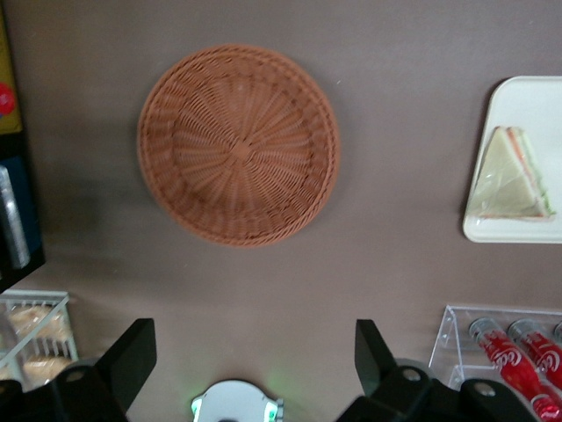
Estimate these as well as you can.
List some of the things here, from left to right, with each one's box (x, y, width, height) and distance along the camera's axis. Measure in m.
white wire basket: [0, 289, 78, 102]; 0.685 m
packaged bread: [8, 306, 63, 36]; 0.640 m
packaged bread: [24, 356, 48, 31]; 0.684 m
round wicker basket: [138, 45, 202, 202]; 0.532 m
clear plastic bin: [429, 305, 133, 85]; 0.696 m
white tray: [464, 76, 98, 168]; 0.512 m
wrapped triangle sandwich: [467, 127, 88, 94]; 0.530 m
red cola bottle: [469, 317, 93, 105]; 0.553 m
red cola bottle: [508, 319, 54, 70]; 0.631 m

